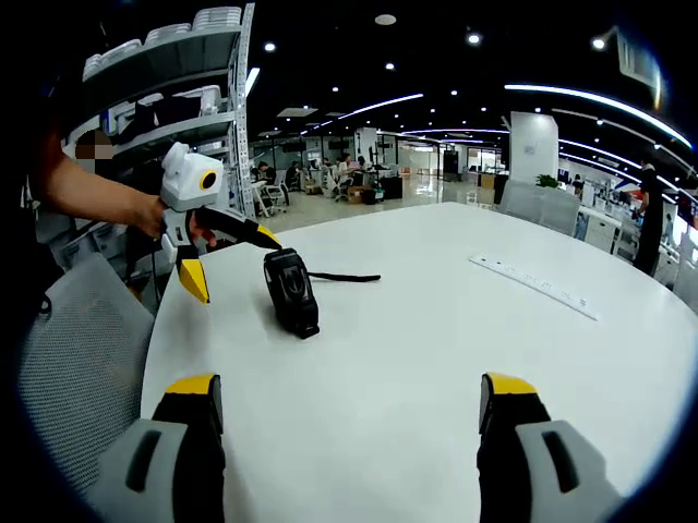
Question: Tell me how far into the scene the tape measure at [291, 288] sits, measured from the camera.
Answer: Around 246 millimetres.

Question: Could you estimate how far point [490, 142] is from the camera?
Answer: The depth is 4590 millimetres.

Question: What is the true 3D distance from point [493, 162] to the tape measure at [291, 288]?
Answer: That's roughly 6290 millimetres.

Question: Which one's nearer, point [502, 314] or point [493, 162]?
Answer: Point [502, 314] is closer.

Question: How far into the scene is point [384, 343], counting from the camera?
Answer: About 243 millimetres.

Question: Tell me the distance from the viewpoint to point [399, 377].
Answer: 199 millimetres, roughly.

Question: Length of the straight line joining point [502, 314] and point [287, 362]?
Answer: About 280 millimetres, straight-line.

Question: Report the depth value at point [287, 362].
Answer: Close to 221 millimetres.

